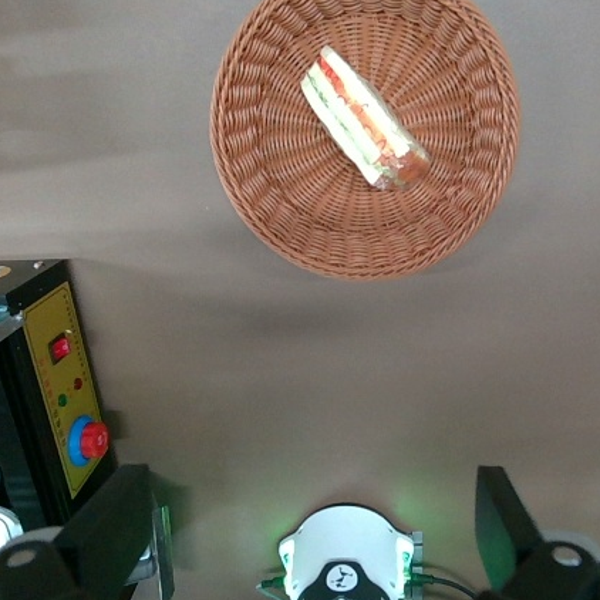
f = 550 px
[INFO] sideways offset of the sandwich at pixel (x=363, y=118) from fingertips (m; use signs: + is right): +0.017
[INFO] fingertip plane to the sandwich at pixel (x=363, y=118) (m): 0.343
